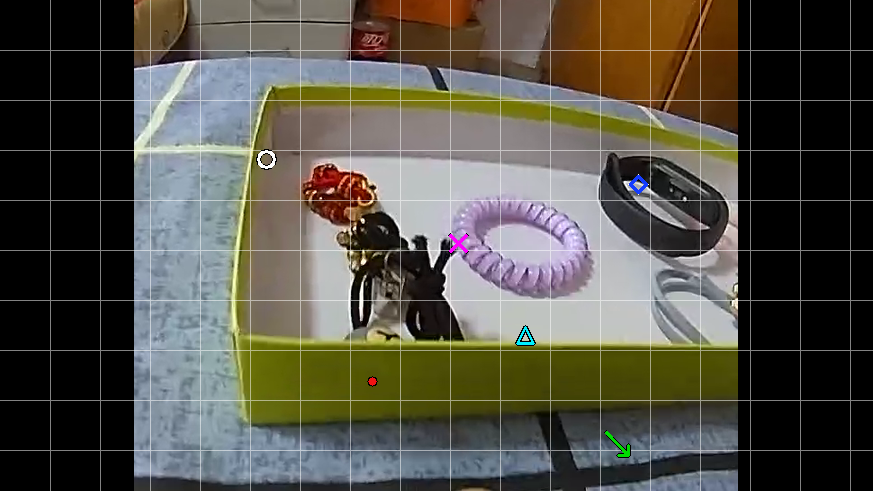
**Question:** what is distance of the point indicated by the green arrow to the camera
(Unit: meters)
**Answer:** Approximately 0.15 m

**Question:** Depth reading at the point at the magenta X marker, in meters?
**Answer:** Approximately 0.20 m

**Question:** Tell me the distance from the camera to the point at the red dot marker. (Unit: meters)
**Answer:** Approximately 0.13 m

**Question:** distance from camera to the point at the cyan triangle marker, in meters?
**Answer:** Approximately 0.18 m

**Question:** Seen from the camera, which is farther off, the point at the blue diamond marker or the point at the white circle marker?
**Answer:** The point at the blue diamond marker

